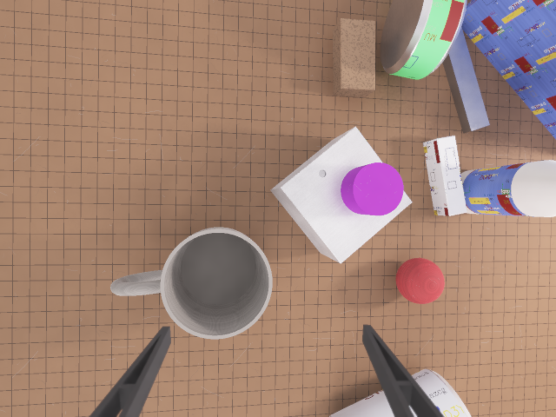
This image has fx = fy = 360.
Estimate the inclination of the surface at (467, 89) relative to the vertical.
90°
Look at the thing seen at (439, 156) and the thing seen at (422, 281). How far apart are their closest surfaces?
0.046 metres
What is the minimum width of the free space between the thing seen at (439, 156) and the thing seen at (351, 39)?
0.074 metres
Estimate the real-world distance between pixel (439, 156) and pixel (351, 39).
0.135 metres
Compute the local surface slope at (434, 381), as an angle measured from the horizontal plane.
77°
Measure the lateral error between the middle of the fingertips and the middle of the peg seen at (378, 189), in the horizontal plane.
0.110 metres
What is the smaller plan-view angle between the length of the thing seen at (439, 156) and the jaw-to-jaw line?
79°
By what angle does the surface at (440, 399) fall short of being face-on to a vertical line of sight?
54°
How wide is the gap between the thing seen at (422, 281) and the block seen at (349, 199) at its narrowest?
0.055 metres
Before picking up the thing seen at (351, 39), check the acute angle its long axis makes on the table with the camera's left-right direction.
90°
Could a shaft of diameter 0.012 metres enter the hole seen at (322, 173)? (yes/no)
No
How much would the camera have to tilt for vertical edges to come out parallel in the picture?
81°
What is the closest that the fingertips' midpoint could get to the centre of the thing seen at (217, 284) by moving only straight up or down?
0.025 metres
